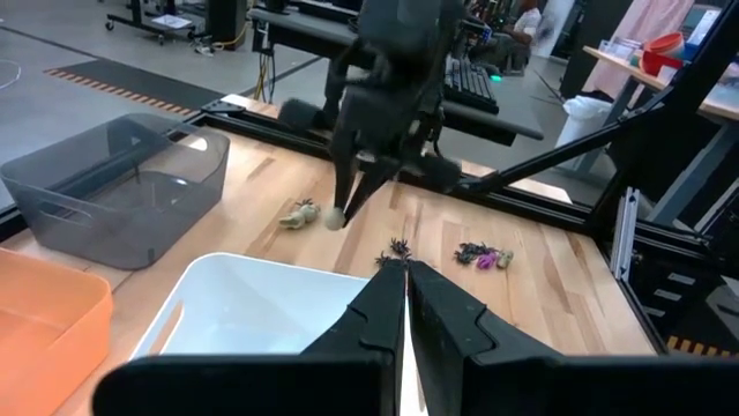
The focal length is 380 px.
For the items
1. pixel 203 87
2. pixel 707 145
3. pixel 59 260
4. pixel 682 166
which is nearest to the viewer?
pixel 59 260

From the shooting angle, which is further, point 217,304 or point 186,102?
point 186,102

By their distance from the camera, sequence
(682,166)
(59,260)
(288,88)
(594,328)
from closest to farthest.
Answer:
(59,260)
(594,328)
(682,166)
(288,88)

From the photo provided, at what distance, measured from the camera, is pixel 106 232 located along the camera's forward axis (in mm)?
344

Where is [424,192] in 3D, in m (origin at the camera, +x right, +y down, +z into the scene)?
(0.090, -0.033, 0.653)

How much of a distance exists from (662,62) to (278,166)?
2.44 meters

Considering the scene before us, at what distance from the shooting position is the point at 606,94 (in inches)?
135.43

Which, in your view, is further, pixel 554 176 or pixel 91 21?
pixel 91 21

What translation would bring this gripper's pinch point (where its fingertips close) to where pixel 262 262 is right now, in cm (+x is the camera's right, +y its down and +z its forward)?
(-10.3, 2.4, 20.6)

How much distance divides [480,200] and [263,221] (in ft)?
1.23

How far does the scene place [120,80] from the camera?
9.401 feet

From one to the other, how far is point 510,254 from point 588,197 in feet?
8.94

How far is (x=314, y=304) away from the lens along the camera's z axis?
0.34 metres

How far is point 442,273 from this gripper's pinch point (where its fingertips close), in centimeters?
38.8

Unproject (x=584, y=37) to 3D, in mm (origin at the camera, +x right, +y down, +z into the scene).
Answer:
(2216, -1816, 3868)

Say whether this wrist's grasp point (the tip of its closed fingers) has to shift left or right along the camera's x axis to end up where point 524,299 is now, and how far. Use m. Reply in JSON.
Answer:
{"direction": "right", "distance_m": 0.184}

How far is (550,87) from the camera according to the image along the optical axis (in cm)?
416.6

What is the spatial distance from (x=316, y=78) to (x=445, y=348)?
4.04 meters

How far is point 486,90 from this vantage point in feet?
3.44

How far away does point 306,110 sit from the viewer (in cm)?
36.0

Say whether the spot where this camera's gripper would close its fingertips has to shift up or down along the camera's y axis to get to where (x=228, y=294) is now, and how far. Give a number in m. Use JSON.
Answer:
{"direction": "down", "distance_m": 0.053}

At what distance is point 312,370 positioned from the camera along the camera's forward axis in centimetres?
3.5

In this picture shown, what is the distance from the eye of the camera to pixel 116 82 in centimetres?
280.6

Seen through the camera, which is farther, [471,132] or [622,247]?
[471,132]

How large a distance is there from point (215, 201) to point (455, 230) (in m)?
0.35

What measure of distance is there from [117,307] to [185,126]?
10.14 inches

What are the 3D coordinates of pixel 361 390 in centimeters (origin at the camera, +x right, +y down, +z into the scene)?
(-0.1, 1.7, 3.5)
